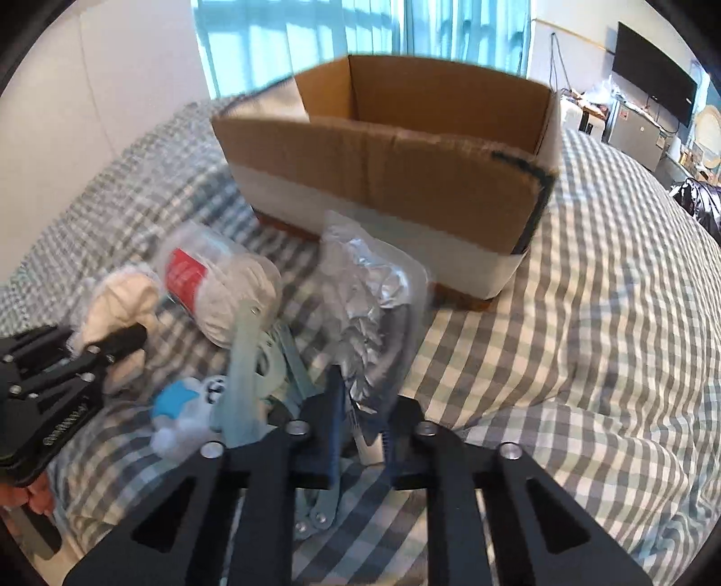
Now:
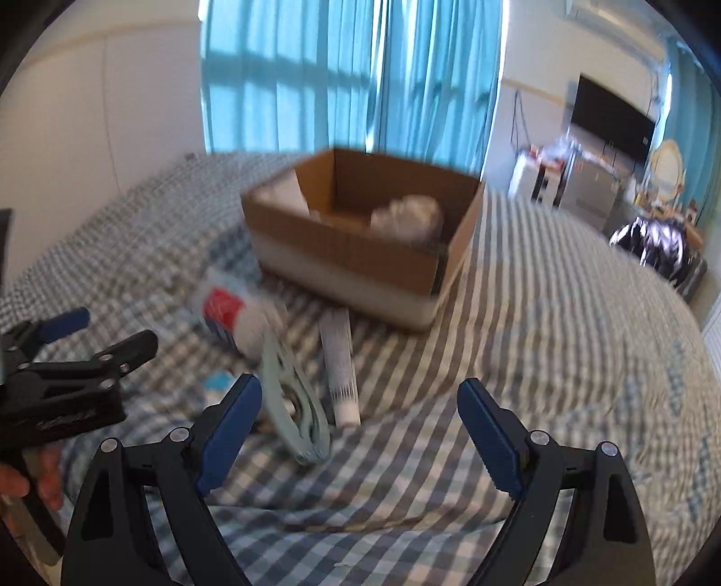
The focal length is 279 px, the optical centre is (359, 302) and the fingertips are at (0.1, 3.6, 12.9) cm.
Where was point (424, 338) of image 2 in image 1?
[491, 315]
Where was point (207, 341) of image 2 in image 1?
[181, 323]
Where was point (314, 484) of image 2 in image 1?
[309, 567]
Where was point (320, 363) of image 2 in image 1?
[330, 354]
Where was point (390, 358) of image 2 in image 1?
[439, 347]
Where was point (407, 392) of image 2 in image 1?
[464, 402]
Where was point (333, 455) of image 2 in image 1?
[341, 520]
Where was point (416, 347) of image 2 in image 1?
[478, 329]
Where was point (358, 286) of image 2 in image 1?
[385, 231]
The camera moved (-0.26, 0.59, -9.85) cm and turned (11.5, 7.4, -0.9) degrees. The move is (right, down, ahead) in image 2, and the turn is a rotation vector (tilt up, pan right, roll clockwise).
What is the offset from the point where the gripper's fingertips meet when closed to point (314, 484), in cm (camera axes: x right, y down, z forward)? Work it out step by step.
Match in image 1: (309, 567)
Lens distortion: too large to triangulate
Depth by eye ≈ 14.8 cm
Right of the camera ≈ -2.9 cm
Down from the camera ≈ 11.6 cm
Offset = (right, down, depth) - fingertips = (-2.9, 11.6, 14.8) - (0.1, 3.6, 12.9) = (-3.0, 8.0, 1.9) cm
Between the fingers? no
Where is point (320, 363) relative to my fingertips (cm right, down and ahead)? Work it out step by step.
Match in image 1: (330, 354)
Lens distortion: small
Without the rotation = (330, 354) rotated by (-11.5, -7.4, 0.9) degrees = (288, 416)
Shift in y = 416 - 363 = 53 px
Pixels from centre = 416 - 302 = 114 px
Depth = (focal length × move down - pixels from centre × move ahead) / shift = (279 × 0.59 - 114 × (-9.85)) / 53 = (164.61 - (-1122.9)) / 53 = 1287.51 / 53 = 24.3 cm
Right of the camera = (x - centre x) × depth / focal length = (320 - 359) × 24.3 / 279 = -3.4 cm
Down from the camera = (y - centre y) × depth / focal length = (363 - 302) × 24.3 / 279 = 5.3 cm
Offset = (right, down, depth) - fingertips = (-3.4, 5.3, 24.3) - (0.1, 3.6, 12.9) = (-3.5, 1.7, 11.4) cm
Between the fingers? no
